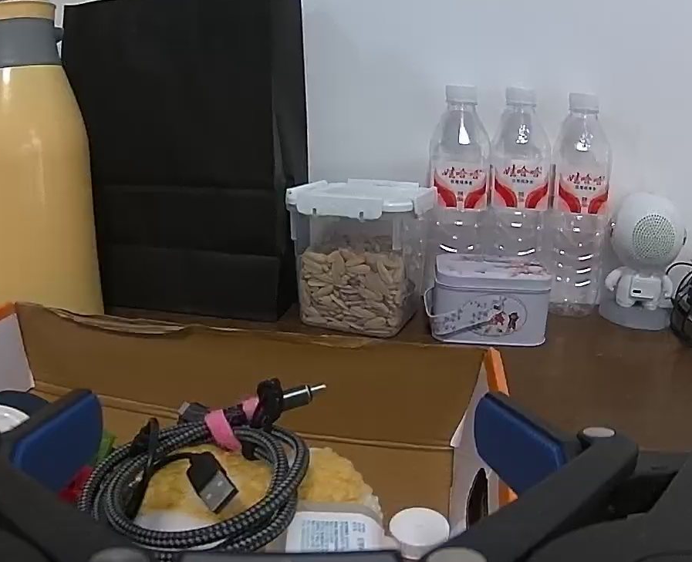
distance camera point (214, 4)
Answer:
18.8 in
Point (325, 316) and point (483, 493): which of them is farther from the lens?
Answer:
point (325, 316)
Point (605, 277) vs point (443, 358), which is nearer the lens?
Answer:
point (443, 358)
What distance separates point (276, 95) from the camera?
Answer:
19.4 in
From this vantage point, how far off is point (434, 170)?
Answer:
21.8 in
